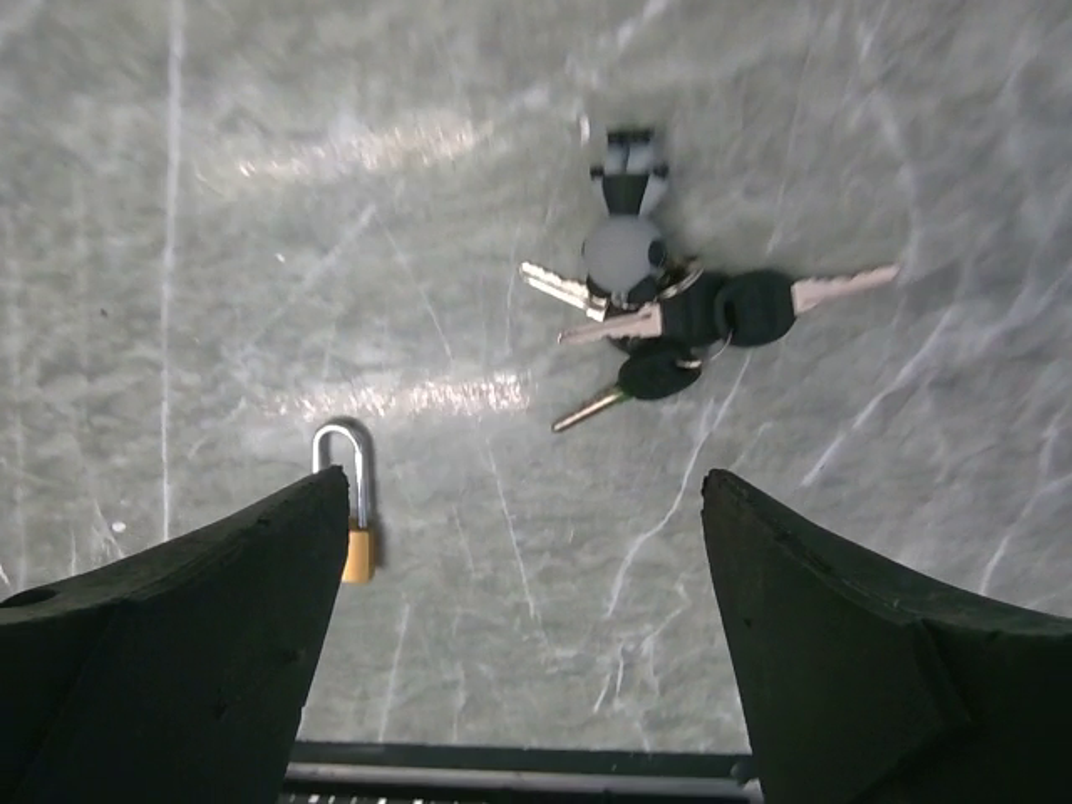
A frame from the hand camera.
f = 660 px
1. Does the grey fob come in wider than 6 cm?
No
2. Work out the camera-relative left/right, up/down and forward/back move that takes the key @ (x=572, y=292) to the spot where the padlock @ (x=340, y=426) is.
Left 9.6 cm / down 5.1 cm / forward 3.2 cm
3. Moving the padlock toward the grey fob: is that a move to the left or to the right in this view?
Right
